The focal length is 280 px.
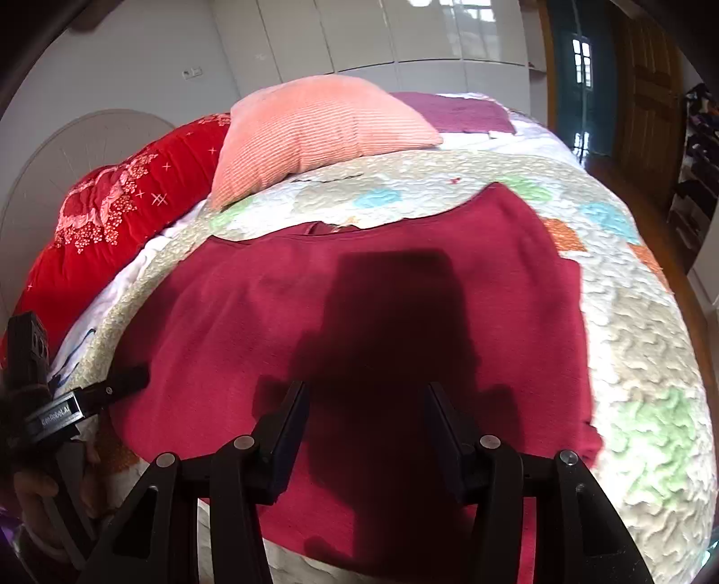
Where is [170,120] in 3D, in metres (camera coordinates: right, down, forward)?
(-1.205, -1.256, 1.089)

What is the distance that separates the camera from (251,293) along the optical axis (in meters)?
0.20

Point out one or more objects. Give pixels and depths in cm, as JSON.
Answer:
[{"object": "maroon garment", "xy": [360, 324], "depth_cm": 16.2}]

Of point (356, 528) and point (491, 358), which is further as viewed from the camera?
point (491, 358)

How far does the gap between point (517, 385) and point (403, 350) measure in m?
0.06

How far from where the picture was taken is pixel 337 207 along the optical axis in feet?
1.05

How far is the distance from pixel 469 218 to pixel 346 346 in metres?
0.13

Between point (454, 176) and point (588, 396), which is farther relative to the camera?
point (454, 176)

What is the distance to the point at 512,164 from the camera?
1.084 ft

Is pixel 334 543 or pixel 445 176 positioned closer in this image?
pixel 334 543

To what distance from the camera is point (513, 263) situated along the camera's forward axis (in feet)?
0.52

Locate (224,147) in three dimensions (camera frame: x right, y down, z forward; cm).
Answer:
(-24.7, -31.1, 38.7)

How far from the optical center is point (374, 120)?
363mm

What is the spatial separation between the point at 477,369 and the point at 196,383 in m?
0.17

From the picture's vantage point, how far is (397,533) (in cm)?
9.6

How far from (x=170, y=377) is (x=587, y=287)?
32.5cm

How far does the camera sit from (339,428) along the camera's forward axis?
12.9 centimetres

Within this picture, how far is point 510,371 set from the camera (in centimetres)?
12.3
